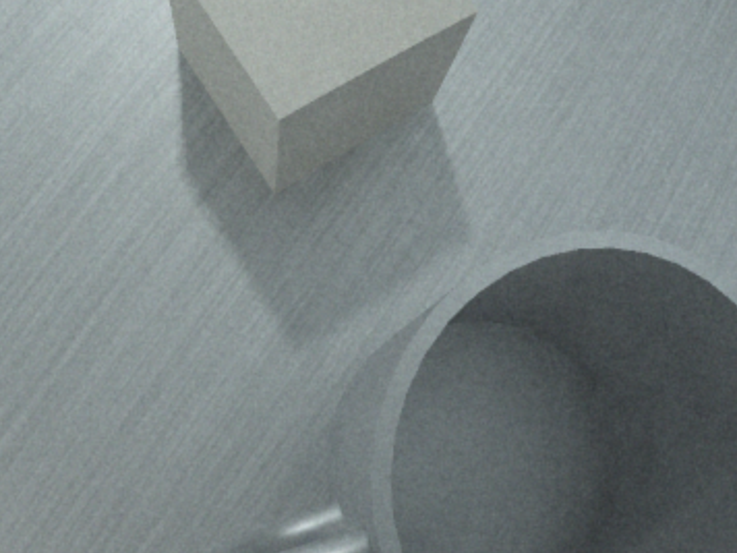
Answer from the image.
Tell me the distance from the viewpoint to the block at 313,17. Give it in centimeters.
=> The camera is 17.2 cm from the block at 313,17.
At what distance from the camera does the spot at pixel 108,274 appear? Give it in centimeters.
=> About 20.8 cm from the camera.
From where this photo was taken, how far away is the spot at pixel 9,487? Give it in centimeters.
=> Depth: 19.3 cm.
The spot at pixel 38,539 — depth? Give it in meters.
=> Close to 0.192 m.
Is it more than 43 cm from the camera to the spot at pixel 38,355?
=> no
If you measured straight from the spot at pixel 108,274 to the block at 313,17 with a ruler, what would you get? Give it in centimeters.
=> It's about 8.8 cm.
